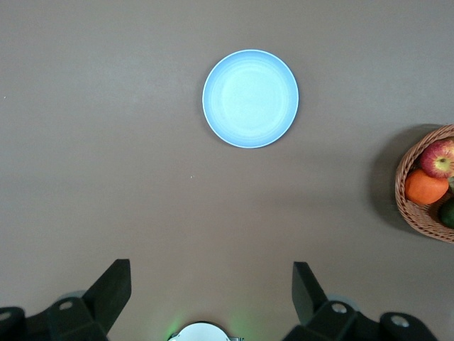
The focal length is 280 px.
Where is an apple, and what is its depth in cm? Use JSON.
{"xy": [437, 156], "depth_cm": 50.7}
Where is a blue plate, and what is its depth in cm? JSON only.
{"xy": [250, 99], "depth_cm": 58.6}
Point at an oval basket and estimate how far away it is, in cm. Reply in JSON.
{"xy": [421, 218], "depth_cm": 60.2}
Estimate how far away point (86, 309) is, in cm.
10.8
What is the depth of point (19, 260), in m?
0.694
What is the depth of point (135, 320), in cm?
71.8
